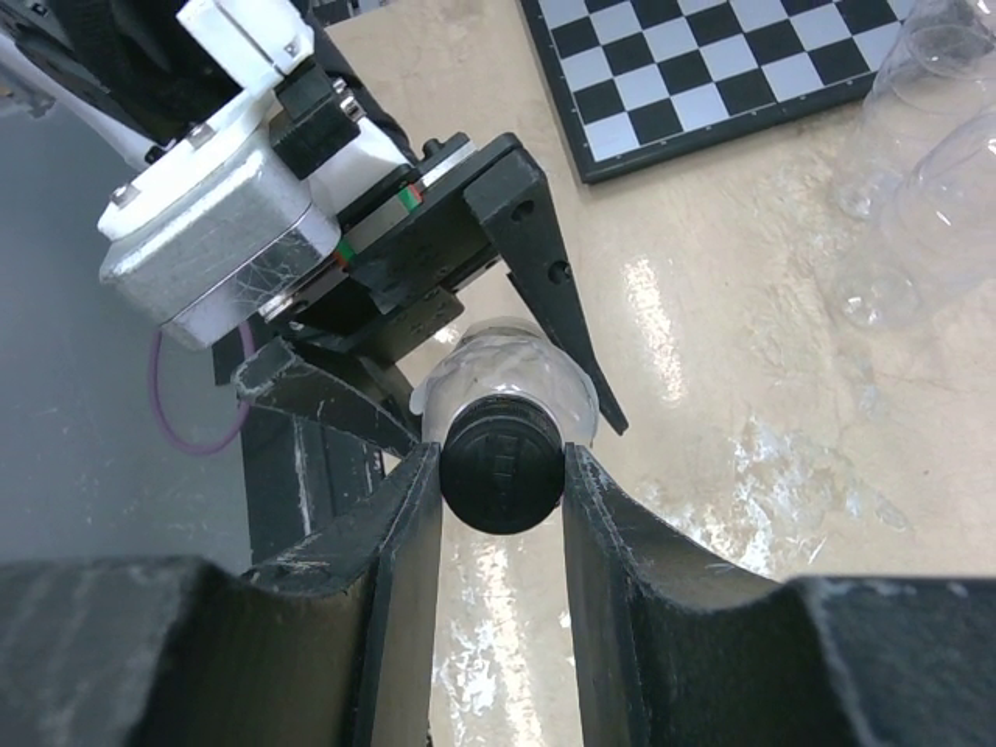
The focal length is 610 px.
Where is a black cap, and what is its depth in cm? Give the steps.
Location: (503, 452)
Edges: (502, 396), (502, 533)
Size in pixels = 533 - 396 = 137 px
True size ≈ 3.3 cm
Distance = focal length × true size / size in pixels = 610 × 3.3 / 137 = 14.7 cm
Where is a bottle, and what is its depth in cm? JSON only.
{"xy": [503, 403], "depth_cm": 14.7}
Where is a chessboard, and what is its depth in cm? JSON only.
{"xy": [655, 81], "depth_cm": 48.6}
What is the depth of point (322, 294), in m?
0.18
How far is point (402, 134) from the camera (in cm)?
21.5
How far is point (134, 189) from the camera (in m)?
0.12
